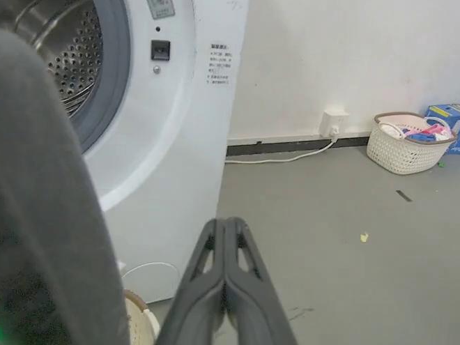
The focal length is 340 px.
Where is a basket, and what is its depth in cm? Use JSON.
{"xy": [406, 156], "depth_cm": 120.3}
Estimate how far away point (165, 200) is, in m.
0.497
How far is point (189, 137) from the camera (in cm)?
44.8
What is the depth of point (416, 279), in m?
0.841
